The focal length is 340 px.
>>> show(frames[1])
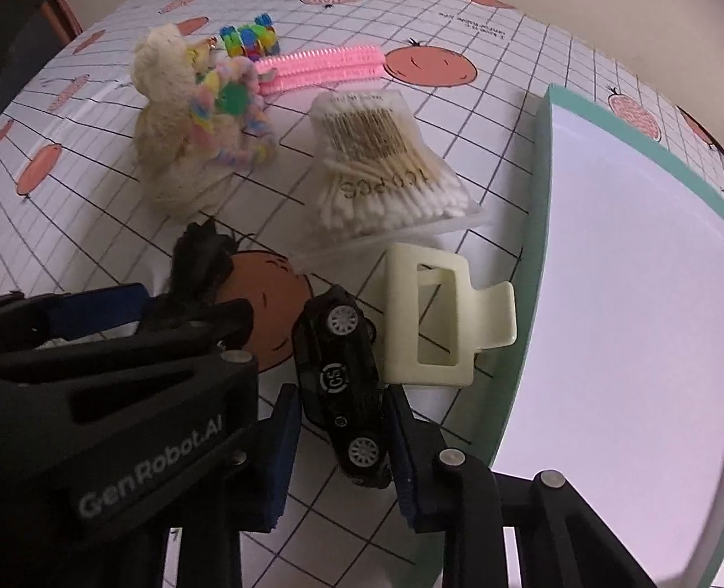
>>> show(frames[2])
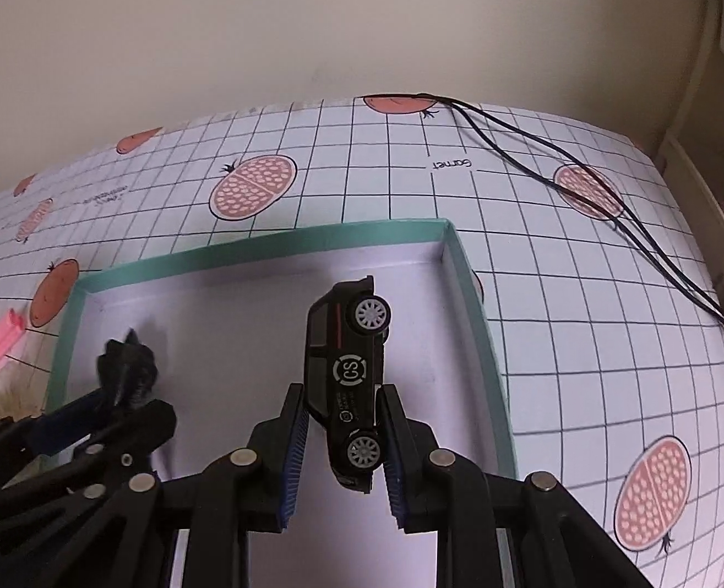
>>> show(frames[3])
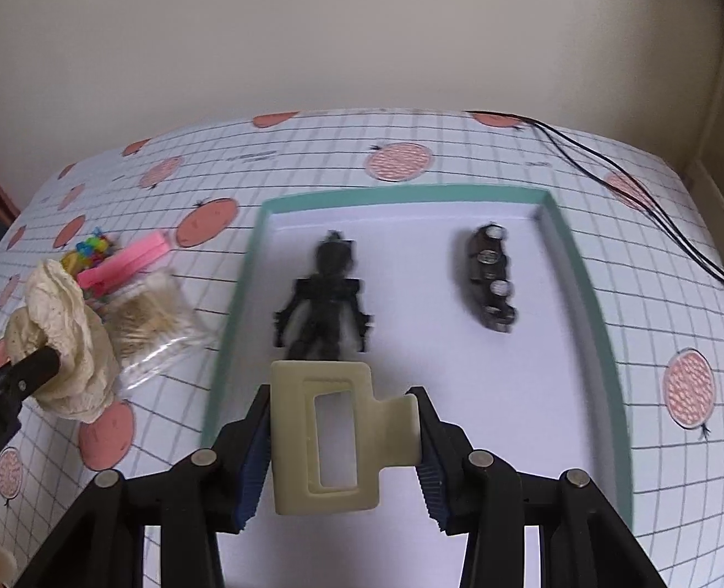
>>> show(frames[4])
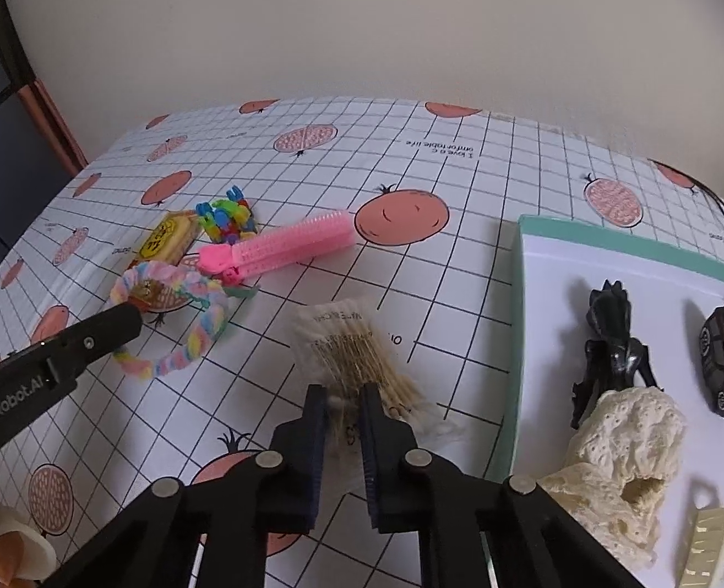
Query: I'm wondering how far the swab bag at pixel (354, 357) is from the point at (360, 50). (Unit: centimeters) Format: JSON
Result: {"value_cm": 41.8}
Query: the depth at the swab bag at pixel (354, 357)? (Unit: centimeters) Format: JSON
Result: {"value_cm": 14.1}
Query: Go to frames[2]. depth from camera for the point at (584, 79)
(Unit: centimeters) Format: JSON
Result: {"value_cm": 25.5}
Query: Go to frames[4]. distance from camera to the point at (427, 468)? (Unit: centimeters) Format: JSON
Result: {"value_cm": 7.1}
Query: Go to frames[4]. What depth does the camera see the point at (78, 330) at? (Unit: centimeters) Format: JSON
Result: {"value_cm": 10.3}
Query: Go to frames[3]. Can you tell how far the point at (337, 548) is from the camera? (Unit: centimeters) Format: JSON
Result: {"value_cm": 14.4}
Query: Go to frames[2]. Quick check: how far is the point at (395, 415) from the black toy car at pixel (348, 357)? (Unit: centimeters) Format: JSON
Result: {"value_cm": 2.3}
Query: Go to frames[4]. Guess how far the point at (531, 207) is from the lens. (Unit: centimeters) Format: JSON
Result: {"value_cm": 24.0}
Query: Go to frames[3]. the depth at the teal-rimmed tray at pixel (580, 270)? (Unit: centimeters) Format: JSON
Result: {"value_cm": 19.4}
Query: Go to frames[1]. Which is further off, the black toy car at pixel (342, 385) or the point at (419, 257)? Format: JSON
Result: {"value": "point at (419, 257)"}
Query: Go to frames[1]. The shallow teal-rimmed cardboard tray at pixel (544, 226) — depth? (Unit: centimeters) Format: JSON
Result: {"value_cm": 13.3}
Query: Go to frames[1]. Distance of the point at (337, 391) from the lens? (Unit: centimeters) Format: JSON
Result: {"value_cm": 10.5}
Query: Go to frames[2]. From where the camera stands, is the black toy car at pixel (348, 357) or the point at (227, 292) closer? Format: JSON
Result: {"value": "black toy car at pixel (348, 357)"}
